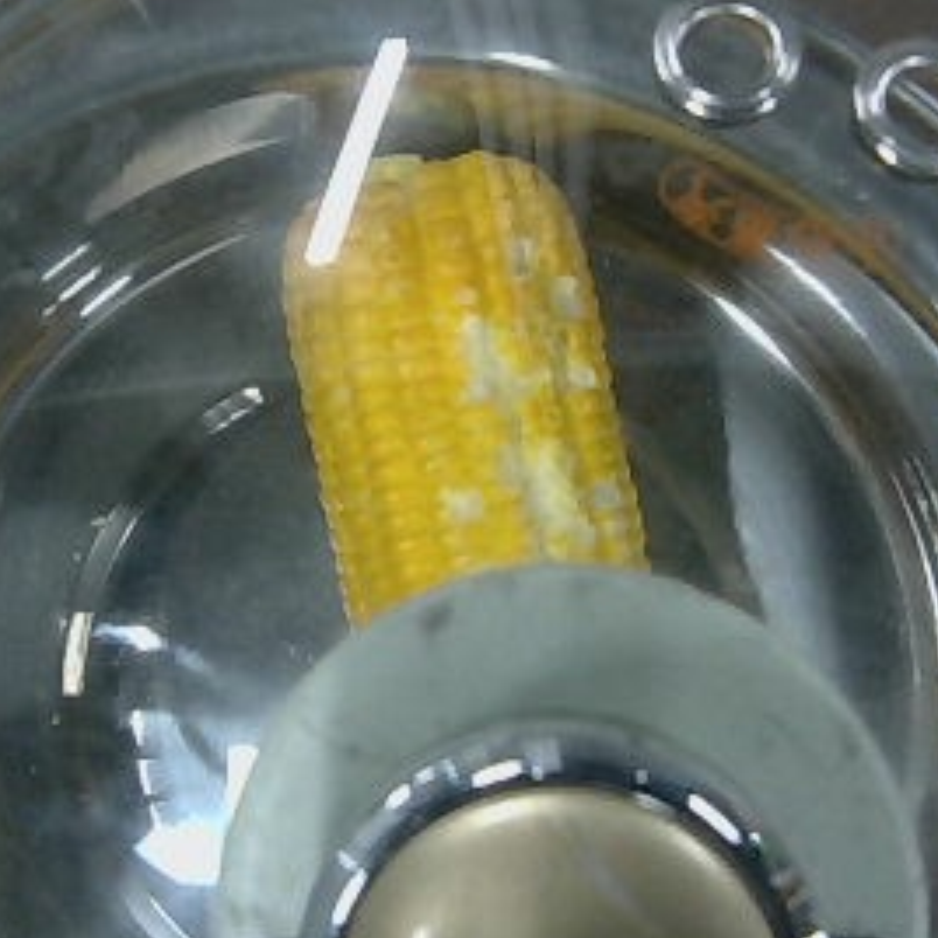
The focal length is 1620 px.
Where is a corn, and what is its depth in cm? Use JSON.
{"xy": [446, 341], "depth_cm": 25.1}
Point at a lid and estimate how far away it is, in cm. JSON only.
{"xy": [610, 390], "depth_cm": 26.2}
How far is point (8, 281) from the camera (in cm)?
22.9
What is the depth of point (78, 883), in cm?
27.0
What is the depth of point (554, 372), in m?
0.254
